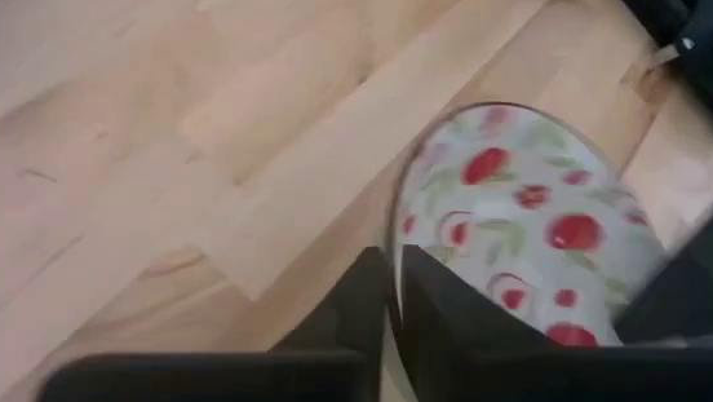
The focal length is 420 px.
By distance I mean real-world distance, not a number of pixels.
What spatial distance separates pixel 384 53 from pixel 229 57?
95mm

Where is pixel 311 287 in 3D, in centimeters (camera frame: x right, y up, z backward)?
(-2.3, -4.4, -21.5)

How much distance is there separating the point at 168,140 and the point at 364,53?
0.126m

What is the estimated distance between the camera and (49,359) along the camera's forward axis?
0.170 metres

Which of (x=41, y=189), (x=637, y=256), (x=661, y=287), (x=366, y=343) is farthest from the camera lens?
(x=637, y=256)

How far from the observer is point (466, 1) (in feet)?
0.979

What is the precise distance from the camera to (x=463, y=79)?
28.2 cm

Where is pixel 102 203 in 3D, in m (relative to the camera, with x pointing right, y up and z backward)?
(-0.115, -0.001, -0.188)

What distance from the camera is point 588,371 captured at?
1.44 inches

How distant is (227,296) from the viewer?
0.200 m

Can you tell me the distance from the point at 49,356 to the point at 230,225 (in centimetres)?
8.9

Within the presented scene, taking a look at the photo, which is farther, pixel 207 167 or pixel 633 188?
pixel 633 188

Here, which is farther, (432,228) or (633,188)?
(633,188)

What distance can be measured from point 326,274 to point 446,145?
0.110m

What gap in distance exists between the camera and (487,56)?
29.4 cm

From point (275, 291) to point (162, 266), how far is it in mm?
54

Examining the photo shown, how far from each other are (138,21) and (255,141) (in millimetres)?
85

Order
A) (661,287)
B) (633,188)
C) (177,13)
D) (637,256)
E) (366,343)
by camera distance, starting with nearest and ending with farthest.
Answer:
(366,343), (661,287), (177,13), (637,256), (633,188)

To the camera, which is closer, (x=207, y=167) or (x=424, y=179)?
(x=207, y=167)

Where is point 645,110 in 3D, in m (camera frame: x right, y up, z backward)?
(0.240, 0.075, -0.346)

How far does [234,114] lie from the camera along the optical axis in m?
0.219

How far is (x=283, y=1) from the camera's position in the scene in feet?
0.801

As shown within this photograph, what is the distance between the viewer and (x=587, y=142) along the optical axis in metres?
0.301
